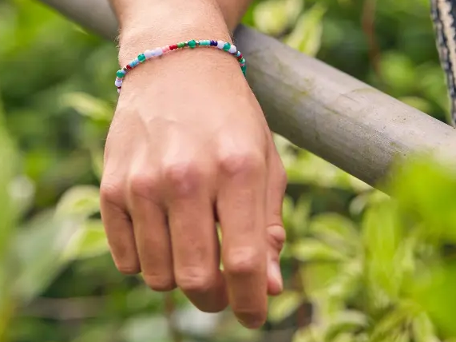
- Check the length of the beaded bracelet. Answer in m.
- That's around 0.061 meters.
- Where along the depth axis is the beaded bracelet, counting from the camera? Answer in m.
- I'd estimate 0.733 meters.
